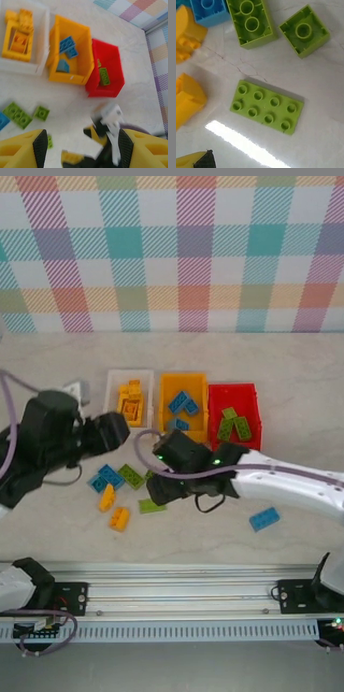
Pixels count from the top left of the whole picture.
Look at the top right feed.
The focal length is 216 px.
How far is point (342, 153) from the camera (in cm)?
19.1
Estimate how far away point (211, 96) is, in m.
0.216
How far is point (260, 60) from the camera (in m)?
0.207
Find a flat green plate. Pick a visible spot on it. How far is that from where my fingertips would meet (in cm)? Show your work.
Where the fingertips would meet: at (291, 162), depth ≈ 9.3 cm
Flat green plate: at (267, 106), depth ≈ 19.6 cm
Ahead = object depth - fingertip depth = 19.6 - 9.3 = 10.3 cm
Right of the fingertips ≈ -2.0 cm
Down from the fingertips ≈ -1.2 cm
Straight-line distance = √(ahead² + right² + down²) = √(10.3² + (-2.0)² + (-1.2)²) = 10.6 cm
